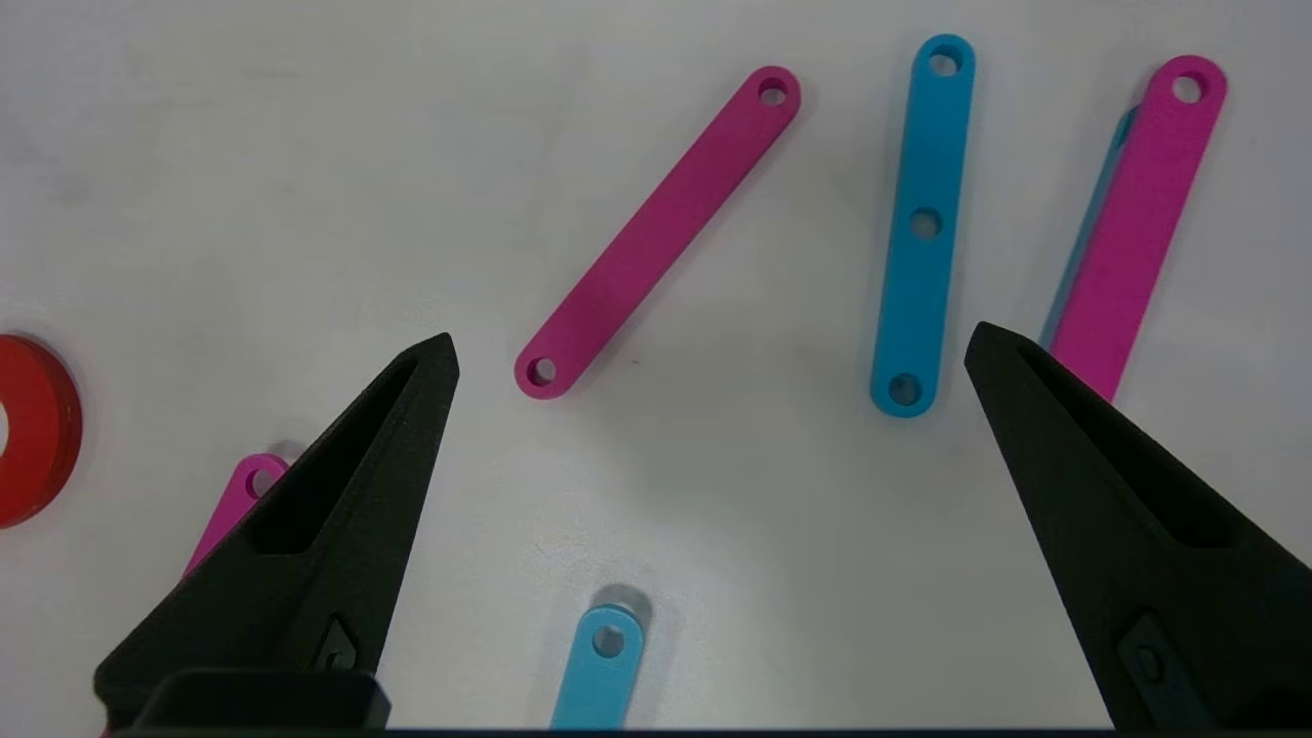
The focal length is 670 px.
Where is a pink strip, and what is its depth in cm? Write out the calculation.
Location: (749, 124)
Opposite edges: (525, 393), (791, 73)
Apparent span = sqrt((791 - 525)^2 + (393 - 73)^2) = 416 px
True span ≈ 12.8 cm
Depth = focal length * true span / apparent span = 670 * 12.8 / 416 = 20.6 cm
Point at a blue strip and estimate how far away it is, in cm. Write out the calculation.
Location: (917, 275)
Opposite edges: (892, 221), (955, 229)
Apparent span = sqrt((955 - 892)^2 + (229 - 221)^2) = 64 px
True span ≈ 1.9 cm
Depth = focal length * true span / apparent span = 670 * 1.9 / 64 = 19.9 cm
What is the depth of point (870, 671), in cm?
19.8
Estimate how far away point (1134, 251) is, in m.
0.19
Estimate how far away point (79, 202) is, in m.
0.23
